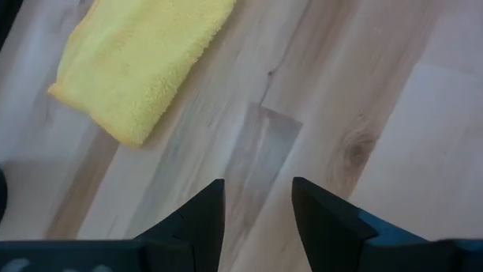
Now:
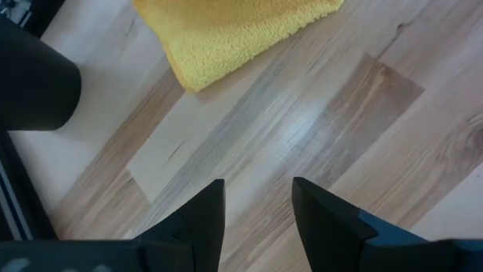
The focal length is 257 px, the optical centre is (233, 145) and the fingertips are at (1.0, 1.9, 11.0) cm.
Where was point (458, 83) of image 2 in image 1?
[325, 113]
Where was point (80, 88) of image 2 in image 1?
[6, 187]
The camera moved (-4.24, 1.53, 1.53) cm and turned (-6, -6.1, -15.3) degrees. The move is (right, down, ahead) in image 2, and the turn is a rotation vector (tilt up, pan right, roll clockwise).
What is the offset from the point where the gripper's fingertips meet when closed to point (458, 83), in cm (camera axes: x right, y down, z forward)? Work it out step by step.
Same point in image 1: (325, 113)
Lens distortion: small
With the camera's turn undone = (325, 113) rotated by (6, 6.1, 15.3) degrees = (368, 114)
Parallax in x = 368 - 458 = -90 px
Pixels from centre = 368 - 233 = 135 px
Depth = (focal length * move right - pixels from centre * move ahead) / parallax = (257 * (-4.24) - 135 * 1.53) / (-90) = (-1089.68 - 206.55) / (-90) = -1296.23 / (-90) = 14.4 cm
Right of the camera ≈ 12.8 cm
Down from the camera ≈ -3.5 cm
Offset = (right, down, depth) - fingertips = (12.8, -3.5, 14.4) - (1.0, 1.9, 11.0) = (11.8, -5.4, 3.4) cm
Between the fingers? no
